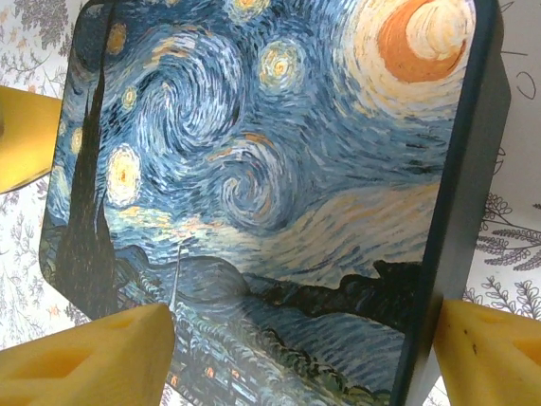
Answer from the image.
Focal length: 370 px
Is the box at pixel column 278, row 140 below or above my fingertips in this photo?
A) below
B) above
B) above
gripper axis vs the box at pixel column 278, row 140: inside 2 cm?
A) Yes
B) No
B) No
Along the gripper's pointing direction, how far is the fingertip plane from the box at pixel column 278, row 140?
2.3 cm
